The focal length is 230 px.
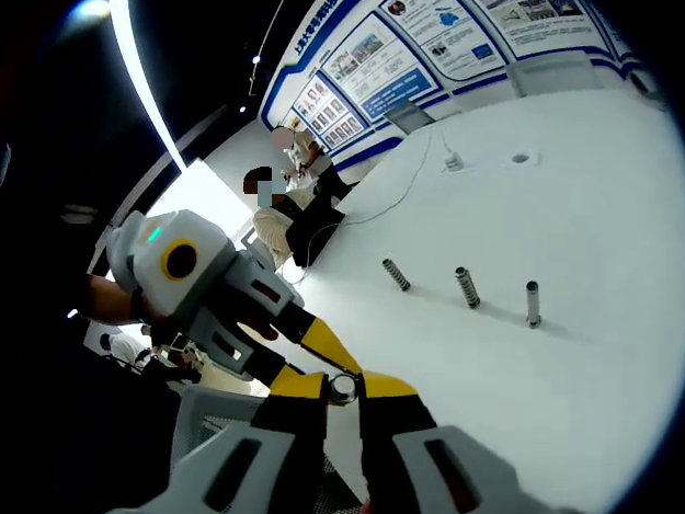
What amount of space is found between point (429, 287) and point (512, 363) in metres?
0.160

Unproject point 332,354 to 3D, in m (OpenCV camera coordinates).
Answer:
(-0.006, 0.060, 0.133)

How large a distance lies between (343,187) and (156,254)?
263.0cm

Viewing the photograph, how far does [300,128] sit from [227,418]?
4.257 metres

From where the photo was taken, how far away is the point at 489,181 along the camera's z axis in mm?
361

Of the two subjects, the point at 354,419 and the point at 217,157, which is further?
the point at 217,157

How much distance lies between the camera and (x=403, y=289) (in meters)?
0.327

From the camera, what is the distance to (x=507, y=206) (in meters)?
0.287

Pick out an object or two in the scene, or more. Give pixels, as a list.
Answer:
- ring [342,391]

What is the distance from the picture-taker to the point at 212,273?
0.480 ft

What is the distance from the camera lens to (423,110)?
1956mm

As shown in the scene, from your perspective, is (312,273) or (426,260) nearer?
(426,260)

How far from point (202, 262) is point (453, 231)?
346mm

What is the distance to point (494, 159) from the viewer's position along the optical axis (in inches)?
15.58

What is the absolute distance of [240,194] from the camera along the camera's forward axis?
4061 mm

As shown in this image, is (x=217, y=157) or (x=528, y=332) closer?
(x=528, y=332)

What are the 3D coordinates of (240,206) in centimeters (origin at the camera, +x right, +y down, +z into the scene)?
(-194.2, -97.3, 403.0)

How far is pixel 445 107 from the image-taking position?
176.6 centimetres
